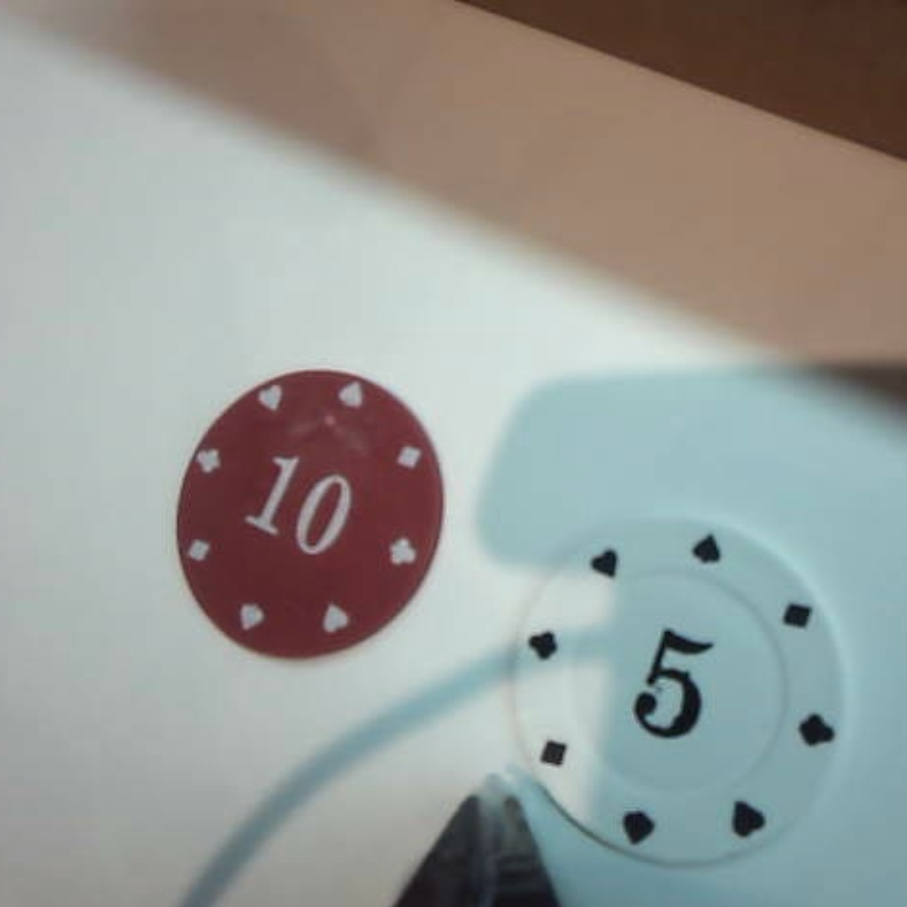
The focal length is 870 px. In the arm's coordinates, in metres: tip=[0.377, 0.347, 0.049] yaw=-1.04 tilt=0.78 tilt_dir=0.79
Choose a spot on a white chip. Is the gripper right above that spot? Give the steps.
White chip: pixel (678, 690)
Where the gripper would land: (523, 784)
Error right in the image ≈ 0.020 m
Error up in the image ≈ 0.012 m
Image right, in the arm's axes = (cos(yaw), sin(yaw)) = (cos(-1.04), sin(-1.04)) = (0.506, -0.862)
Image up, in the arm's axes = (-sin(yaw), cos(yaw)) = (0.862, 0.506)
Move = error right · image right + error up · image up = 0.020 · (0.506, -0.862) + 0.012 · (0.862, 0.506) = (0.020, -0.011) m
Target = tip + move = (0.377, 0.347) + (0.020, -0.011) = (0.397, 0.336) m
Length of the move = √(0.020² + (-0.011)²) = 0.023 m
Lined up (within 0.02 m)? 0.023 ≥ 0.02, so no
